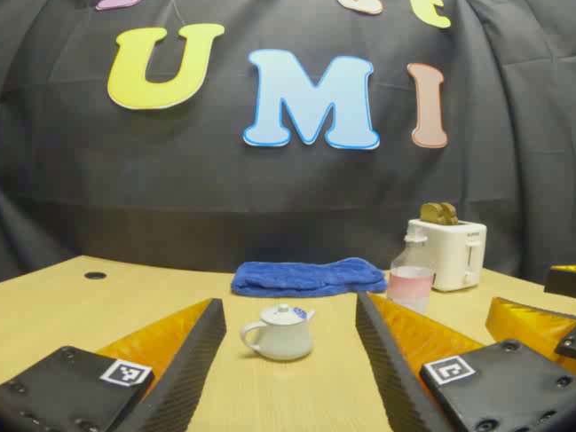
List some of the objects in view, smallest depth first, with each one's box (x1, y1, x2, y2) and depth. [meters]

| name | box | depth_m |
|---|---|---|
| white teapot | [240, 303, 315, 360] | 0.304 |
| clear plastic bottle | [388, 233, 434, 313] | 0.322 |
| white toaster | [407, 219, 486, 291] | 0.506 |
| blue towel | [232, 258, 387, 297] | 0.571 |
| yellow letter U | [107, 24, 225, 110] | 0.684 |
| blue letter M | [243, 50, 380, 150] | 0.762 |
| brown letter I | [407, 63, 448, 148] | 0.811 |

